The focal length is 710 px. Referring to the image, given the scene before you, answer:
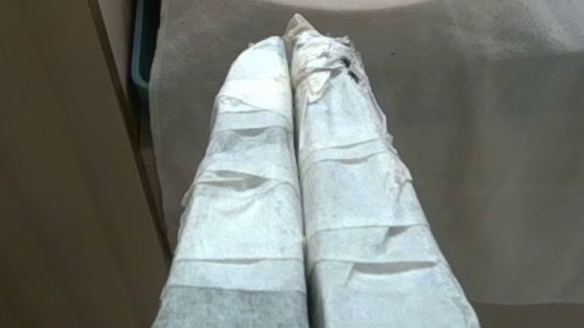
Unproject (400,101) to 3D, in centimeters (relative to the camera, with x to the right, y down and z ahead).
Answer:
(5.9, -3.6, 40.3)

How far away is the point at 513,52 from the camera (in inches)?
15.40

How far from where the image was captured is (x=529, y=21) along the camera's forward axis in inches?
15.48

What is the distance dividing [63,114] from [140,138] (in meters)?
0.049

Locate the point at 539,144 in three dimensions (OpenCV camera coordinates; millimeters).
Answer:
(146, -13, 439)

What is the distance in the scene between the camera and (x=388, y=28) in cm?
37.5

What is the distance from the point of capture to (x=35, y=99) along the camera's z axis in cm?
35.5

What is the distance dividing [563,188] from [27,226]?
0.341 metres

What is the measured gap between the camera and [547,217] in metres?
0.495

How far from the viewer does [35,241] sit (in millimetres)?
453

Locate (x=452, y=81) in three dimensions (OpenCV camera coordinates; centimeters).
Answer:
(8.6, -4.6, 39.5)

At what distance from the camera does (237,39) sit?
0.375 meters

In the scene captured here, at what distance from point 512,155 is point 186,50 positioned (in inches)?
8.17

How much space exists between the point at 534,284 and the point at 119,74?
0.363 metres

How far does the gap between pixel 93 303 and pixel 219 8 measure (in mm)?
258

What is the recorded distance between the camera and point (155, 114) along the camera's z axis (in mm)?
389

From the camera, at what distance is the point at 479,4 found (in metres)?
0.386
